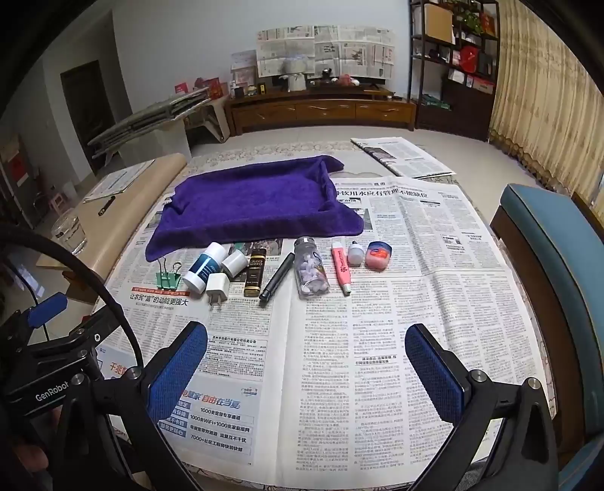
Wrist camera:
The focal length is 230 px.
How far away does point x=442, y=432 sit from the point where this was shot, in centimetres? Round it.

17 cm.

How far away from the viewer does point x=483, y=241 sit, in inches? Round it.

13 in.

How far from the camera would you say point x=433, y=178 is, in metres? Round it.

0.49 m.

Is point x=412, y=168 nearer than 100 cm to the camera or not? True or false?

True.

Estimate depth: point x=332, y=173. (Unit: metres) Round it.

0.51 m.

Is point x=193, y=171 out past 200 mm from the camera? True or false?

True.

